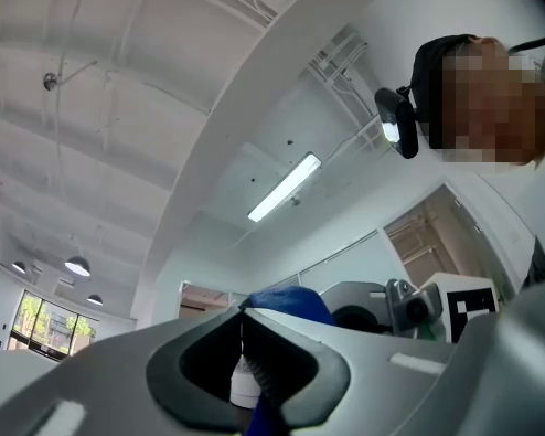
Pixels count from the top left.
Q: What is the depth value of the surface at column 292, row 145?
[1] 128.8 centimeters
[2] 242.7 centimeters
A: 2
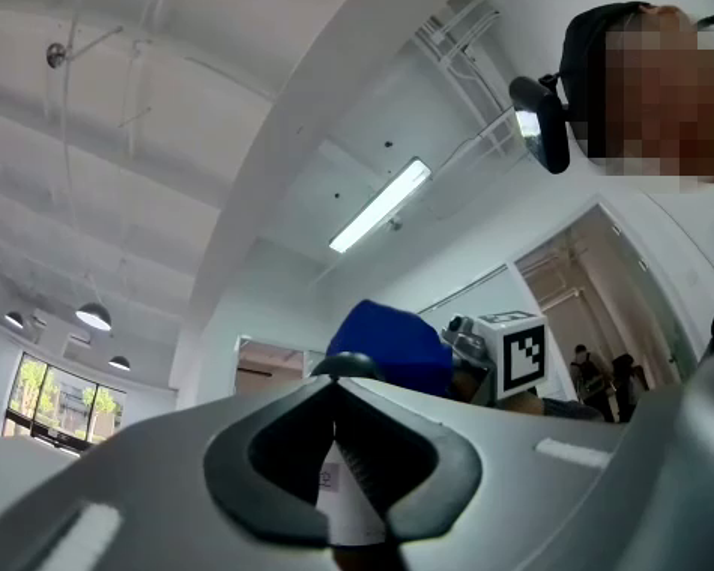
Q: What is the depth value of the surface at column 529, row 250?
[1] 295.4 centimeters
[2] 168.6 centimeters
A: 2
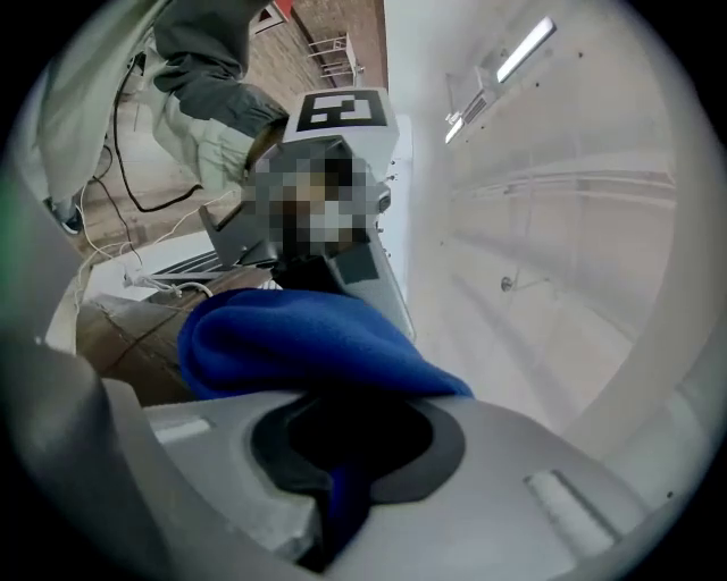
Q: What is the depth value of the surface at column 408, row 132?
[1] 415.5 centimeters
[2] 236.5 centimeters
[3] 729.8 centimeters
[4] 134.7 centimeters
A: 1
